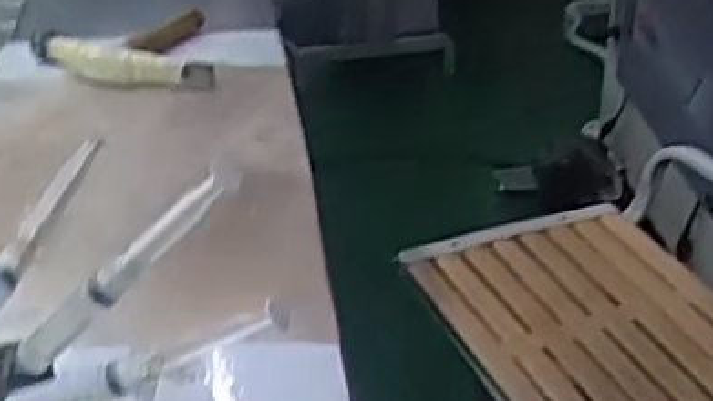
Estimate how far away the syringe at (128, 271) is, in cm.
51.0
